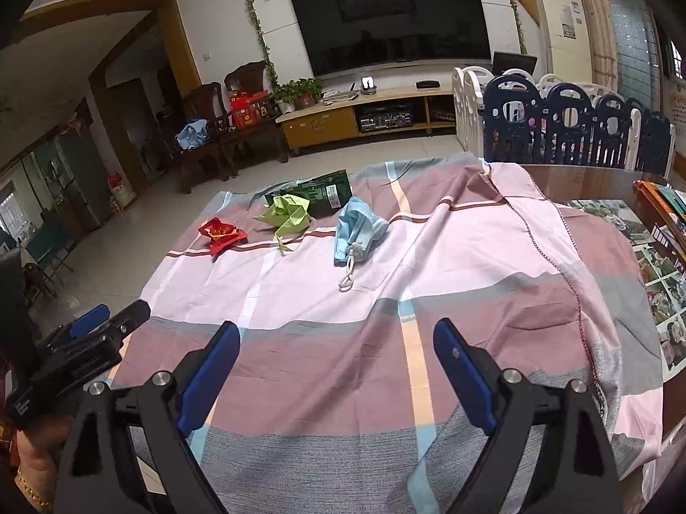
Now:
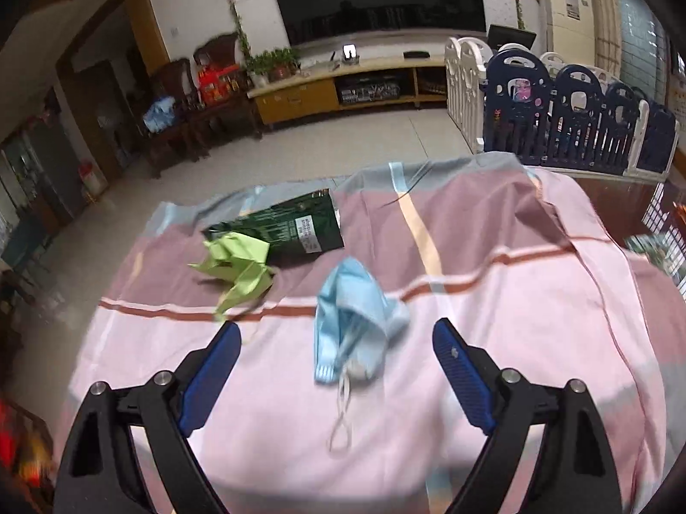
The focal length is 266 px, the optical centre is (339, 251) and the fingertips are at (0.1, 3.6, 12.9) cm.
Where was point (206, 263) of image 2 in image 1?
[267, 213]
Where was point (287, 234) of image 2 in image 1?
[321, 195]
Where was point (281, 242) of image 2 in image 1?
[317, 200]
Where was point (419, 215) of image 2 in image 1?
[402, 189]
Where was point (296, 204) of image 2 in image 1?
[327, 178]
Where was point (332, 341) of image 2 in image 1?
[345, 240]
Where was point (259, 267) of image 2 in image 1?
[303, 210]
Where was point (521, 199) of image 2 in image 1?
[470, 177]
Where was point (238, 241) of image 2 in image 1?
[291, 198]
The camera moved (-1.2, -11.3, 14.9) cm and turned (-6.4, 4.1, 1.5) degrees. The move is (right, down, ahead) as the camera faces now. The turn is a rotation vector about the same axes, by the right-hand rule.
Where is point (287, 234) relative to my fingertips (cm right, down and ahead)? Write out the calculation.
Match in image 1: (321, 195)
Lens distortion: small
With the camera's turn undone = (321, 195) rotated by (6.4, -4.1, -1.5) degrees = (299, 163)
Shift in y = 163 − 234 = -71 px
Pixels from centre = 163 − 251 = -88 px
Depth = (focal length × move down − pixels from centre × move ahead) ÷ shift = (266 × (-11.3) − (-88) × 14.9) ÷ (-71) = (-3005.8 − (-1311.2)) ÷ (-71) = -1694.6 ÷ (-71) = 23.9 cm
Right of the camera = (x − centre x) × depth ÷ focal length = (287 − 339) × 23.9 ÷ 266 = -4.7 cm
Down from the camera = (y − centre y) × depth ÷ focal length = (234 − 251) × 23.9 ÷ 266 = -1.5 cm
Offset = (right, down, depth) − fingertips = (-4.7, -1.5, 23.9) − (0.1, 3.6, 12.9) = (-4.8, -5.1, 11.0) cm
Between the fingers? no
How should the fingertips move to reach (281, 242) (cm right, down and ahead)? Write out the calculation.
Match in image 1: (317, 200)
Lens distortion: small
With the camera's turn undone = (317, 200) rotated by (6.4, -4.1, -1.5) degrees = (295, 169)
Shift in y = 169 − 242 = -73 px
Pixels from centre = 169 − 251 = -82 px
Depth = (focal length × move down − pixels from centre × move ahead) ÷ shift = (266 × (-11.3) − (-82) × 14.9) ÷ (-73) = (-3005.8 − (-1221.8)) ÷ (-73) = -1784 ÷ (-73) = 24.4 cm
Right of the camera = (x − centre x) × depth ÷ focal length = (281 − 339) × 24.4 ÷ 266 = -5.3 cm
Down from the camera = (y − centre y) × depth ÷ focal length = (242 − 251) × 24.4 ÷ 266 = -0.8 cm
Offset = (right, down, depth) − fingertips = (-5.3, -0.8, 24.4) − (0.1, 3.6, 12.9) = (-5.4, -4.4, 11.5) cm
Between the fingers? no
